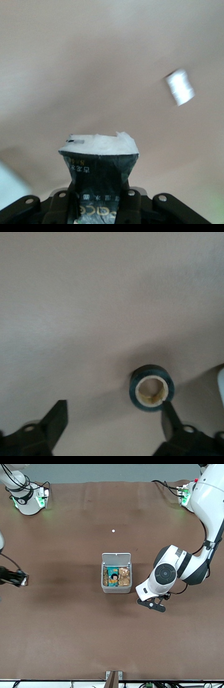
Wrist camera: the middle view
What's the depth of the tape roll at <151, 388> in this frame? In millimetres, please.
It's roughly 212 millimetres from the lens.
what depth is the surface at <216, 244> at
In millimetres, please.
Around 175 millimetres.
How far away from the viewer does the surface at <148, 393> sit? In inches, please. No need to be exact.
Looks like 8 inches.
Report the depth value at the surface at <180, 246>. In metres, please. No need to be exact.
Maybe 0.18 metres.
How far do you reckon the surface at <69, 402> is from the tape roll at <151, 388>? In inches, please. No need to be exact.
About 4 inches.
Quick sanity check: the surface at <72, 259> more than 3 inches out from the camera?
Yes
